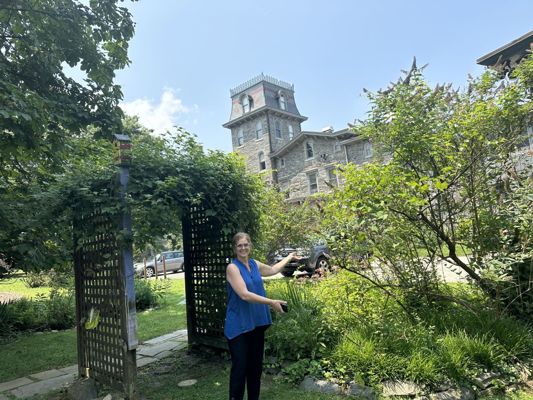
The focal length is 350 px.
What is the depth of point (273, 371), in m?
4.070
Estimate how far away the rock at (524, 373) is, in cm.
343.6
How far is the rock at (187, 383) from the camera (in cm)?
400.0
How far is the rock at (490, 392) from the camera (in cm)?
323.0
